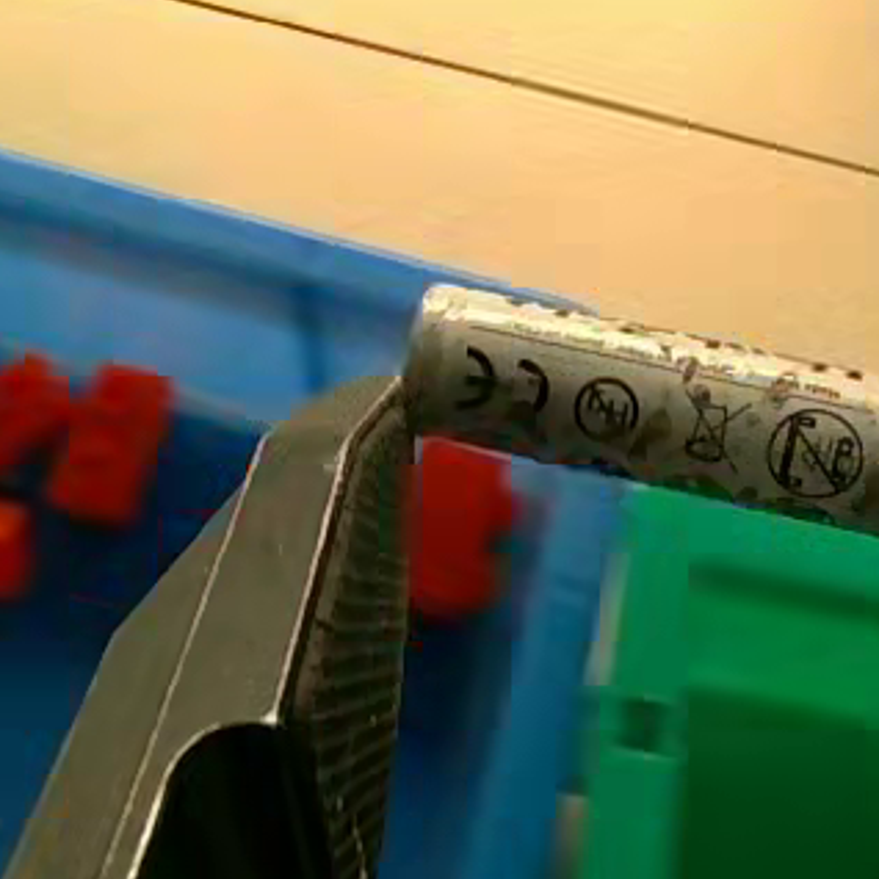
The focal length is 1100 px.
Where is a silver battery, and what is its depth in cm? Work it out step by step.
Location: (728, 421)
Opposite edges: (667, 486), (699, 337)
Size in the image = sqrt((699 - 667)^2 + (486 - 337)^2) = 152 px
Physical size ≈ 1.3 cm
Distance = focal length * physical size / size in the image = 1100 * 1.3 / 152 = 9.4 cm
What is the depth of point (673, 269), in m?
0.272
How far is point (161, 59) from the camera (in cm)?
28.3
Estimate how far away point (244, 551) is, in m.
0.068
